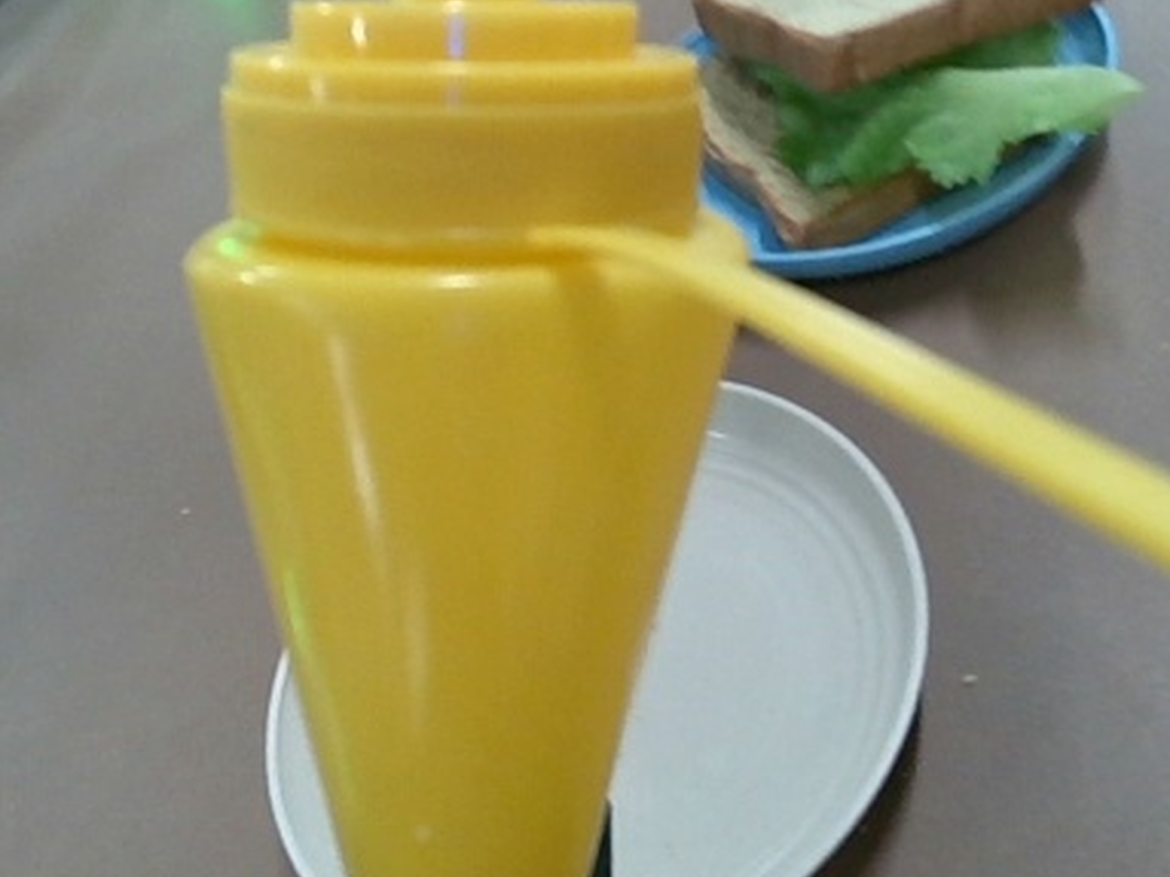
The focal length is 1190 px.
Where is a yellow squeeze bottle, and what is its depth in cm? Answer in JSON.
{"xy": [468, 410], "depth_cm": 8.9}
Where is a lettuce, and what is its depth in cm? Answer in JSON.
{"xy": [948, 114], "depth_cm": 39.2}
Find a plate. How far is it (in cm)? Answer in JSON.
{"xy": [786, 649], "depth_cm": 33.4}
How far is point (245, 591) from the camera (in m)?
0.432
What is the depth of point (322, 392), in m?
0.090
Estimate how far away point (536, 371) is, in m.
0.088
